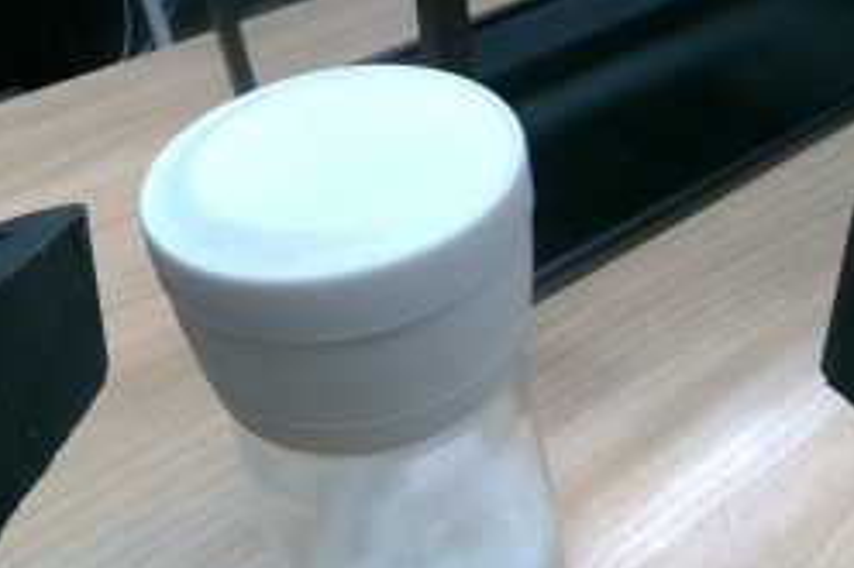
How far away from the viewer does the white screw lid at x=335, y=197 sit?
10.1 centimeters from the camera.
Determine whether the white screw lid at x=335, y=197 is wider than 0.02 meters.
yes
